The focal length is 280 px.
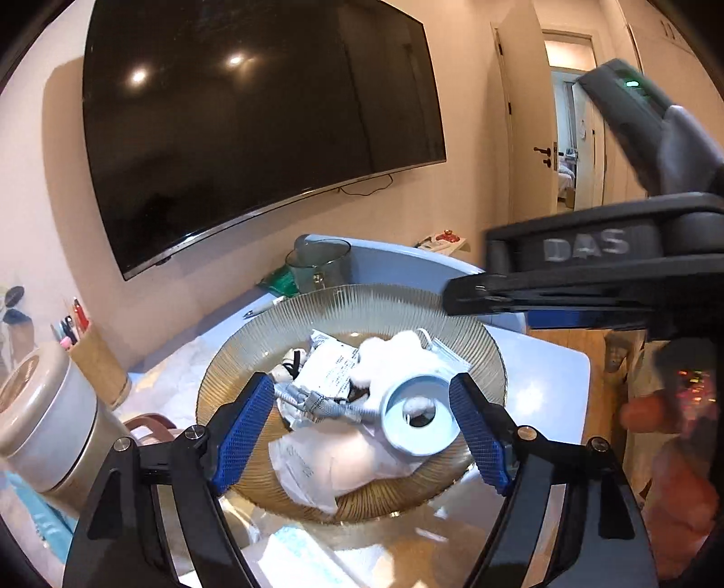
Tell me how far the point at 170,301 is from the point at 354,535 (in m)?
0.452

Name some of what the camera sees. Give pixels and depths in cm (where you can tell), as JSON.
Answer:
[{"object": "glass jar", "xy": [317, 267]}, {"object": "wall TV", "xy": [254, 122], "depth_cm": 34.3}, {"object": "white fluffy toy", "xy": [398, 358], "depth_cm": 24.3}, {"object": "printed white packet", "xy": [331, 367], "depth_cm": 26.2}, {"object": "beige lidded canister", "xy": [41, 421]}, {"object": "ribbed glass bowl", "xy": [480, 344]}]

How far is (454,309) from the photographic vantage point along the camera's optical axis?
0.413 ft

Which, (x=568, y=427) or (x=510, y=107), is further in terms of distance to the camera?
(x=510, y=107)

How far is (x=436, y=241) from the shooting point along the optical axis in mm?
1051

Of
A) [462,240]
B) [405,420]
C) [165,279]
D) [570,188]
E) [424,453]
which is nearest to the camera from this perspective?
[424,453]

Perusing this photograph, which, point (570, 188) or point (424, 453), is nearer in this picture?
point (424, 453)

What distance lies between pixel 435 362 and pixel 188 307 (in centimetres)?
43.4

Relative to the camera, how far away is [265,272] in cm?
56.3

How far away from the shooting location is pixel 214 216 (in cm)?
34.7

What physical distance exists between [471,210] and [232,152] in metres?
1.479

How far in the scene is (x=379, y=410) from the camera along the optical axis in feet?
0.640

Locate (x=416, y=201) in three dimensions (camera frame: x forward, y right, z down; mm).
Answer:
(971, 215, -374)

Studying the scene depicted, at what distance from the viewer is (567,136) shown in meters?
2.909

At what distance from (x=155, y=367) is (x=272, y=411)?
250 millimetres

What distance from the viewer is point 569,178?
9.997 feet

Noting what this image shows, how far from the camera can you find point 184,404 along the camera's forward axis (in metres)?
0.281

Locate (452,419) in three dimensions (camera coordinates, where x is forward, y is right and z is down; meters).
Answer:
(0.205, 0.076, 0.096)
